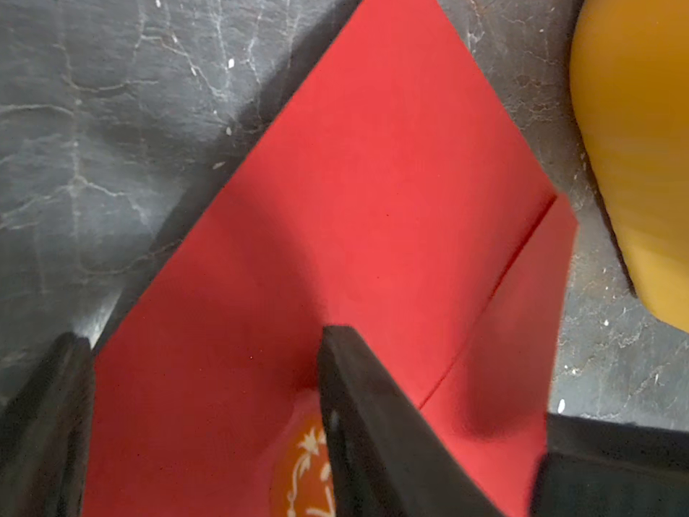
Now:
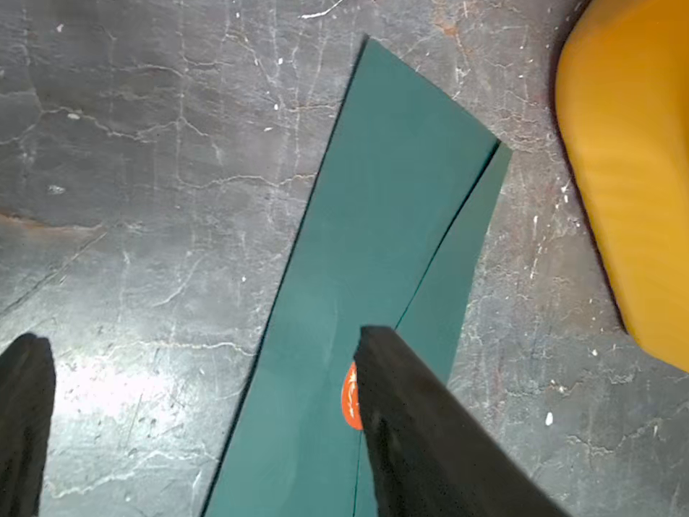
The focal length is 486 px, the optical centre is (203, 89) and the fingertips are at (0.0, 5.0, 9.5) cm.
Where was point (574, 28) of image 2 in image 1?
out of view
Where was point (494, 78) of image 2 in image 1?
[511, 38]
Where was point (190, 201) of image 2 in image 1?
[104, 295]
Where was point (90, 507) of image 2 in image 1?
out of view
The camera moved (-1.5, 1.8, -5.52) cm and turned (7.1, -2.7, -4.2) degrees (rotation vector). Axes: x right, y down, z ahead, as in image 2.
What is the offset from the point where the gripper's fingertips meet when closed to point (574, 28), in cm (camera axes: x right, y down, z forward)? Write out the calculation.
In image 1: out of view, so can't triangulate
Estimated depth ≈ 25.2 cm
Right of the camera ≈ 19.3 cm
Down from the camera ≈ -3.0 cm
From the fingertips = (right, down, depth) - fingertips = (19.3, -3.0, 25.2) - (0.0, 5.0, 9.5) = (19.3, -8.0, 15.7) cm
Between the fingers? no
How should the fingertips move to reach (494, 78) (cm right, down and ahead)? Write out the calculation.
In image 1: (511, 38)
Lens distortion: small
Without the rotation = (511, 38) rotated by (-7.1, 2.7, 4.2) degrees = (544, 122)
Shift in x = 544 - 494 = 50 px
Pixels from centre = 544 - 203 = 341 px
Depth = (focal length · move right - pixels from centre · move ahead) / shift = (486 · (-1.5) - 341 · (-5.52)) / 50 = (-729 - (-1882.32)) / 50 = 1153.32 / 50 = 23.1 cm
Right of the camera = (x - centre x) · depth / focal length = (494 - 203) · 23.1 / 486 = 13.8 cm
Down from the camera = (y - centre y) · depth / focal length = (78 - 89) · 23.1 / 486 = -0.5 cm
From the fingertips = (right, down, depth) - fingertips = (13.8, -0.5, 23.1) - (0.0, 5.0, 9.5) = (13.8, -5.5, 13.6) cm
Between the fingers? no
